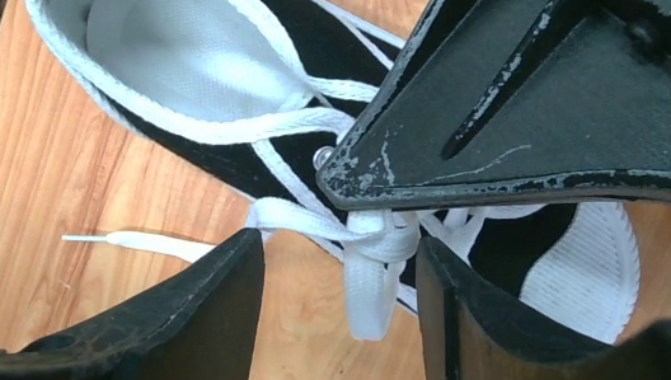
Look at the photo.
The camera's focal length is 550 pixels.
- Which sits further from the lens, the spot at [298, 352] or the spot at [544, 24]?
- The spot at [298, 352] is the farther one.
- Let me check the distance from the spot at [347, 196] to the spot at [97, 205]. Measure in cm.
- approx 16.0cm
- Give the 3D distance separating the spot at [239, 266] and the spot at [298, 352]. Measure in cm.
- It comes to 14.4cm.
